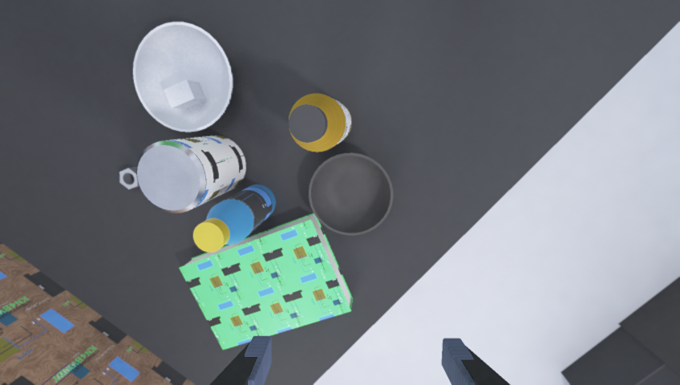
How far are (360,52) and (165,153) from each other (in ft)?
0.790

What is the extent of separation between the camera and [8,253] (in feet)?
2.161

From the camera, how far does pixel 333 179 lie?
0.401 metres

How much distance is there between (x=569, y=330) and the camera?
1.314 m

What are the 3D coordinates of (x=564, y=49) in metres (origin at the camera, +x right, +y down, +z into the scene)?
(0.249, -0.159, 0.346)

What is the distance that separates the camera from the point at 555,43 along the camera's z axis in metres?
0.345

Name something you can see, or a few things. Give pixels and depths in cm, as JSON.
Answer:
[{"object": "nut", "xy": [127, 178], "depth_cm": 42.8}, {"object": "block", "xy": [184, 95], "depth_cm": 36.6}, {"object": "can", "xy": [189, 172], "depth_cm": 30.6}, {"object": "bowl", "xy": [350, 194], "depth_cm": 40.4}, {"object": "bottle", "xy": [315, 122], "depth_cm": 24.9}, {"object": "book", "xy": [269, 282], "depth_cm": 41.5}]

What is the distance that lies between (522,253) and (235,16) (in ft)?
4.332

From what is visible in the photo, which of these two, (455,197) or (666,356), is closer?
(455,197)

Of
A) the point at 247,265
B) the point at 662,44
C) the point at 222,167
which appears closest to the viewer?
the point at 222,167

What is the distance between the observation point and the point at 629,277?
48.74 inches

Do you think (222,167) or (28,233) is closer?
(222,167)

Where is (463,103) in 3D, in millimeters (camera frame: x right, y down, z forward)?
(147, -106, 369)

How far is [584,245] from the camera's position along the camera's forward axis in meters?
1.228

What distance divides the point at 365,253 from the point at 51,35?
0.496 meters

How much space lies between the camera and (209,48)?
373 mm

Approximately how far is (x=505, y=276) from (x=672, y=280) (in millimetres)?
623

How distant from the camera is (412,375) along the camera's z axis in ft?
4.733
